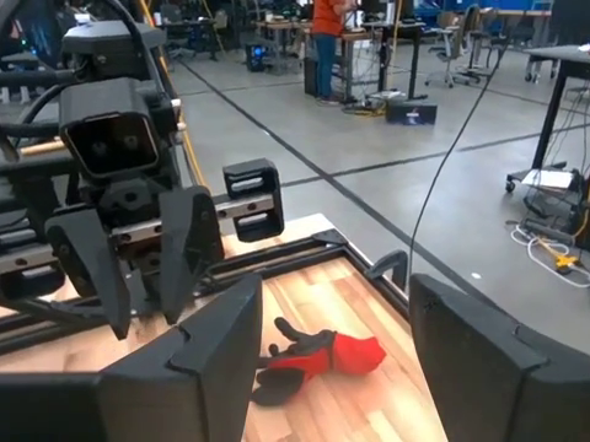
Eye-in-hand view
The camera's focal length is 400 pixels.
> Would you say pixel column 349, row 262 is behind the bag seen at column 353, row 354, depth-wise, from the camera's view? Write 1 for yes and 0 for no.
1
> Quick one: pixel column 580, row 328 nearer the lens than pixel column 391, row 87? Write 1 for yes and 0 for no.
1
> Which is closer to where the photo was taken from, pixel column 204, row 215 or pixel column 380, row 133? Tell me briefly.
pixel column 204, row 215
> How far into the scene is pixel column 269, row 57, counting from the camera, in feet? Answer in a sentence.
I'd say 24.7 ft.
